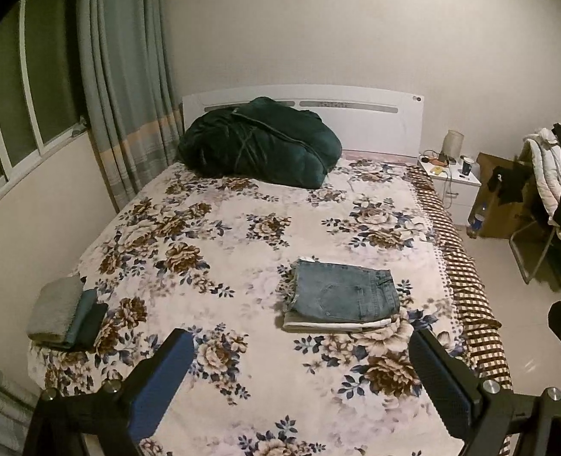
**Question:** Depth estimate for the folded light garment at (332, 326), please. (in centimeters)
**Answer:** 69.1 cm.

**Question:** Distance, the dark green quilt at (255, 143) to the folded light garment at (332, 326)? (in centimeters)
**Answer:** 108.0 cm.

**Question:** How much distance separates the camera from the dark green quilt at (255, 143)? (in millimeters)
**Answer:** 1414 mm.

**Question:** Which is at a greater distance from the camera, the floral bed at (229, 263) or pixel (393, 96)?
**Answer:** Pixel (393, 96).

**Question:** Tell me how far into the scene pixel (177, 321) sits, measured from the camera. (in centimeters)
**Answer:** 76.6 cm.

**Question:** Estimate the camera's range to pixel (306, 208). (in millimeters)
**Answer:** 1229 mm.

